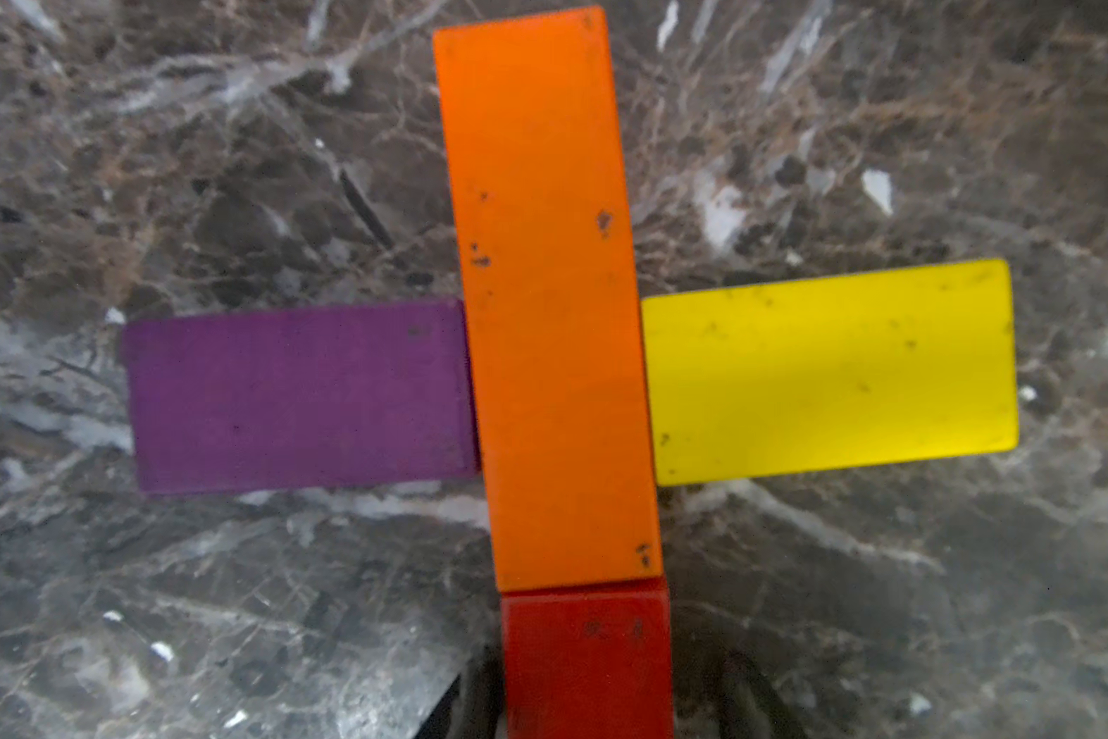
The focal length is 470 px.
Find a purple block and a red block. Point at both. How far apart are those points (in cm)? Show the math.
Purple block: at (301, 395), depth ≈ 8.0 cm
Red block: at (590, 713), depth ≈ 8.2 cm
Gap in the image plane ≈ 7.1 cm
Depth gap = 8.2 - 8.0 = 0.2 cm
Straight-line distance = √(gap in the image plane² + depth gap²) = √(7.1² + 0.2²) = 7.1 cm
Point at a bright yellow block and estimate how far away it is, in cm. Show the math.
Pixel: (831, 370)
Edge pixels: (648, 391), (1014, 354)
Apparent size = √((1014 - 648)² + (391 - 354)²) = 368 px
Real size ≈ 6.0 cm
Depth = focal length × real size / apparent size = 470 × 6.0 / 368 = 7.7 cm
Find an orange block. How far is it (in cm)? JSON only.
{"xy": [549, 289], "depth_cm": 7.8}
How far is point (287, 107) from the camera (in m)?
0.09
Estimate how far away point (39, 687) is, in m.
0.10
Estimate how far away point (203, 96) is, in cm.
9.1
